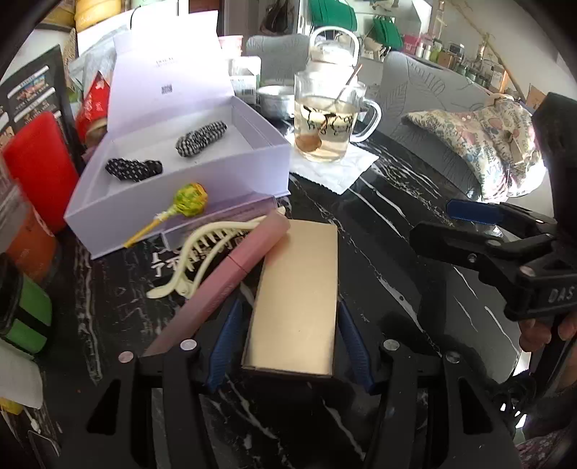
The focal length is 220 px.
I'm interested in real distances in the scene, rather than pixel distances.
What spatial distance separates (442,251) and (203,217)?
0.150 meters

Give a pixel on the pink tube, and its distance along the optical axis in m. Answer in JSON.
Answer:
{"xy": [231, 274], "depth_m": 0.124}

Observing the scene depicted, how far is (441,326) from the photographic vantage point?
142 millimetres

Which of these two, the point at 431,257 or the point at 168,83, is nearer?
the point at 431,257

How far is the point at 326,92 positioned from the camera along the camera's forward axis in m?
0.189

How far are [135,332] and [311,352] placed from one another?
12.9cm

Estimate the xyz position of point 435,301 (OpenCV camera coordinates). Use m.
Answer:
(0.128, 0.049, 0.157)

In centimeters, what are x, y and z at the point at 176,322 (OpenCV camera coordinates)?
(-6.7, 4.7, 11.6)

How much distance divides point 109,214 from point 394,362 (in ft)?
0.707

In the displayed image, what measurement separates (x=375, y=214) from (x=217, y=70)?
0.355 metres

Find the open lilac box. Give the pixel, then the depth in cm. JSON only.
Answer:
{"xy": [202, 180], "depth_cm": 16.9}

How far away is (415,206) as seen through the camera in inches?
9.14

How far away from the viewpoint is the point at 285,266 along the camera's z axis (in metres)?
0.134

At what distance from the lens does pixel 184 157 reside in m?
0.261

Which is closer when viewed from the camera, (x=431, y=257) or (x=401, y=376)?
(x=401, y=376)

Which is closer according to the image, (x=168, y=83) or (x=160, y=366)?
(x=160, y=366)

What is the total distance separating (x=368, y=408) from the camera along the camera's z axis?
10.7 cm

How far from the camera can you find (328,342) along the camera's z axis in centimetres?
10.4

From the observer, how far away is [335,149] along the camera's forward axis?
25.2cm

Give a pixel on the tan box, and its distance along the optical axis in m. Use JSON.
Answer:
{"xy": [296, 296], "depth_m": 0.123}
